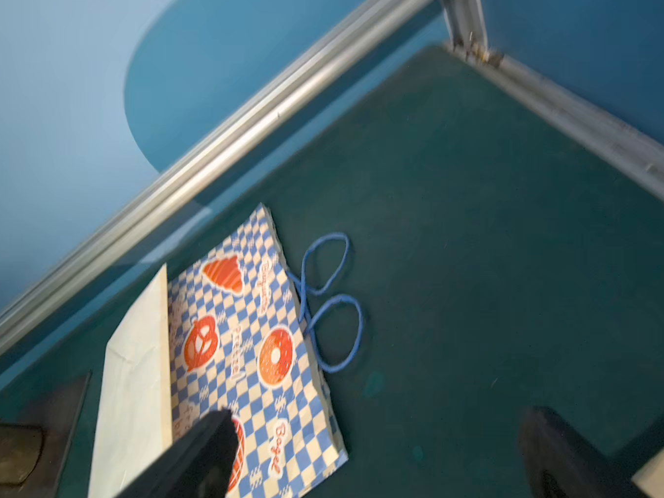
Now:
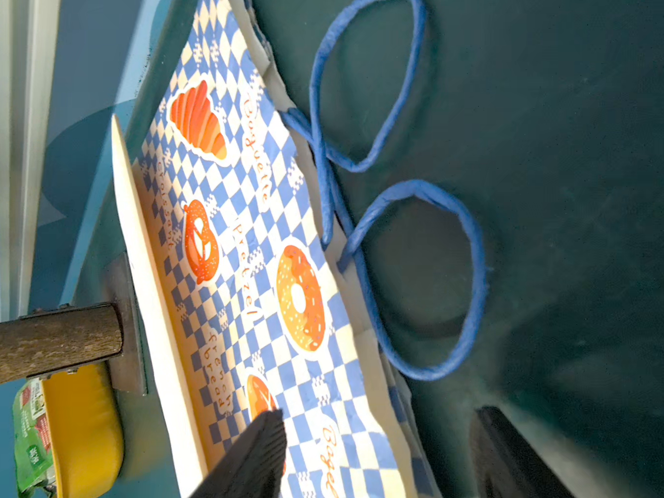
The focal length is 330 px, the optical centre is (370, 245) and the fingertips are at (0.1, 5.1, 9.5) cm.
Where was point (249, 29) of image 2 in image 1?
[274, 237]
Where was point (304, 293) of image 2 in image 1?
[280, 350]
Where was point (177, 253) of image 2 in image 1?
[174, 353]
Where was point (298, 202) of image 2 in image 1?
[286, 307]
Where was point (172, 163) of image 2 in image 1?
[194, 295]
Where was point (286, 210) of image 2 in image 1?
[277, 312]
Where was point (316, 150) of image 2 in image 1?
[302, 286]
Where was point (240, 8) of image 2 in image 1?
[271, 228]
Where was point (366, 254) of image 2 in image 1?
[315, 330]
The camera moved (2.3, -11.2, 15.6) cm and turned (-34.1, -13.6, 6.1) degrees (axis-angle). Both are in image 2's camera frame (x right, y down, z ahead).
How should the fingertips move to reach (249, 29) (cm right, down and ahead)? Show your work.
In image 1: (274, 237)
Lens distortion: small
Corrected for the turn = (274, 237) rotated by (34.1, 13.6, -6.1) degrees = (334, 24)
Parallax in x = 334 - 249 = 85 px
Pixels from centre = 334 - 370 = -36 px
Depth = (focal length * move right - pixels from centre * move ahead) / parallax = (330 * 2.3 - (-36) * 15.6) / 85 = (759 - (-561.6)) / 85 = 1320.6 / 85 = 15.5 cm
Right of the camera ~ -5.7 cm
Down from the camera ~ -9.5 cm
Offset = (right, down, depth) - fingertips = (-5.7, -9.5, 15.5) - (0.1, 5.1, 9.5) = (-5.8, -14.6, 6.0) cm
Is that point where the fingertips would close? no
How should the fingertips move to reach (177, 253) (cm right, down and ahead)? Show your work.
In image 1: (174, 353)
Lens distortion: small
Corrected for the turn = (174, 353) rotated by (34.1, 13.6, -6.1) degrees = (274, 164)
Parallax in x = 274 - 177 = 97 px
Pixels from centre = 274 - 370 = -96 px
Depth = (focal length * move right - pixels from centre * move ahead) / parallax = (330 * 2.3 - (-96) * 15.6) / 97 = (759 - (-1497.6)) / 97 = 2256.6 / 97 = 23.3 cm
Right of the camera = (x - centre x) * depth / focal length = (177 - 370) * 23.3 / 330 = -13.6 cm
Down from the camera = (y - centre y) * depth / focal length = (253 - 245) * 23.3 / 330 = 0.6 cm
Offset = (right, down, depth) - fingertips = (-13.6, 0.6, 23.3) - (0.1, 5.1, 9.5) = (-13.7, -4.5, 13.8) cm
Is that point where the fingertips would close? no
